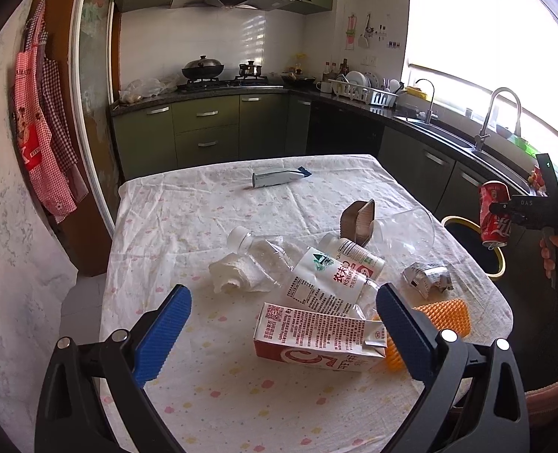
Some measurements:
So is the orange spiky brush located at (443, 314) further from the camera than 8 centimetres, would you say? Answer: Yes
how far apart the white patterned cloth located at (209, 210) and the labelled plastic bottle located at (328, 281) Answer: 24.5 centimetres
How far is the brown paper cup located at (359, 218) from me, looking through this camera? Answer: 29.1 centimetres
